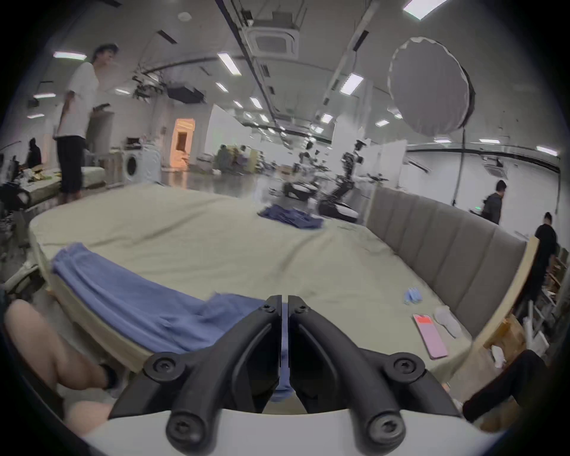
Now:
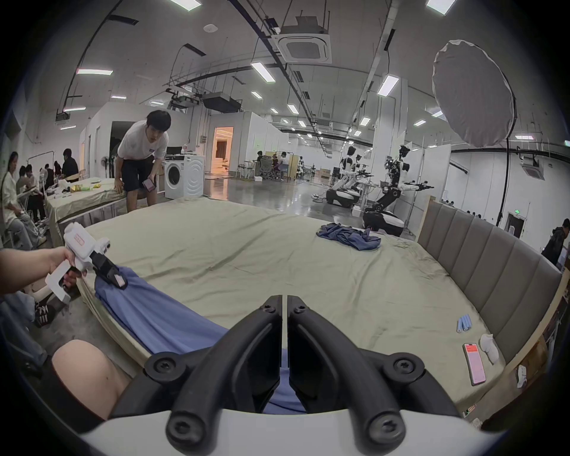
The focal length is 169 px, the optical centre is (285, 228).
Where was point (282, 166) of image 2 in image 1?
[242, 160]
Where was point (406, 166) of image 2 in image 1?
[360, 158]
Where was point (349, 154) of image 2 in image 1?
[307, 148]
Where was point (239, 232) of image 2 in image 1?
[182, 211]
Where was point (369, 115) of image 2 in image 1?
[332, 113]
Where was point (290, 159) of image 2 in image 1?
[249, 153]
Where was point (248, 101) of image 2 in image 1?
[212, 93]
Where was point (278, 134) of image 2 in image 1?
[240, 128]
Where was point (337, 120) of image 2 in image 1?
[300, 116]
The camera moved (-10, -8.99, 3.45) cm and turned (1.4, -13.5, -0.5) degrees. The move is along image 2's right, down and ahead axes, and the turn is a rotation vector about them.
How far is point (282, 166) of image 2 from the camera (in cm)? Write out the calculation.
Match in image 1: (242, 160)
Lens distortion: small
Without the rotation = (242, 160) rotated by (-1.4, 13.5, 0.5) degrees = (283, 167)
Parallax in x = 283 - 282 = 1 px, too small to triangulate
Depth ≈ 725.0 cm
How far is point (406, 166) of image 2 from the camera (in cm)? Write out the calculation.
Match in image 1: (360, 158)
Lens distortion: too large to triangulate
Depth ≈ 197.9 cm
